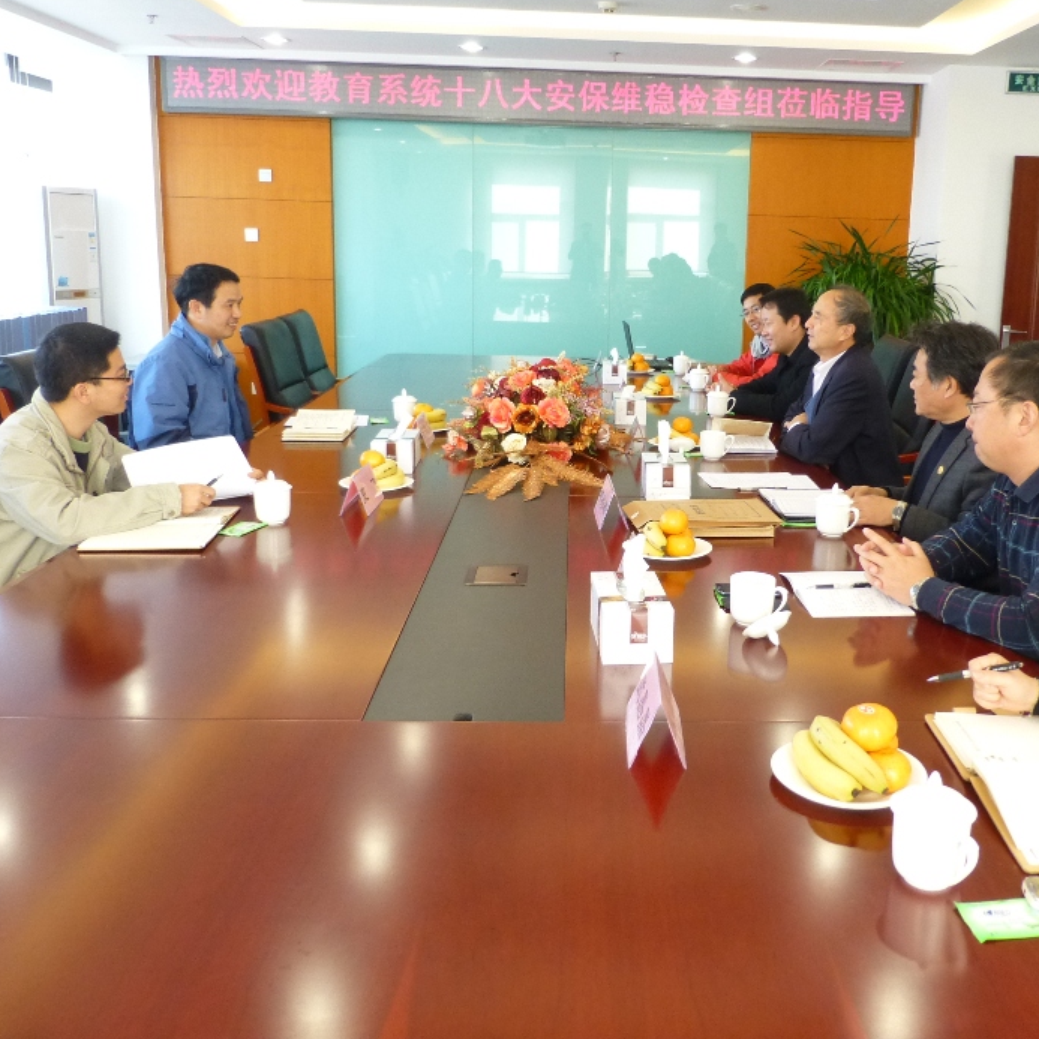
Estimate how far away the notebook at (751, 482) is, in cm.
340.0
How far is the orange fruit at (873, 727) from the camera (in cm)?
143.5
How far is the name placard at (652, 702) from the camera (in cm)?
155.2
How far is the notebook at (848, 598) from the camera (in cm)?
228.5
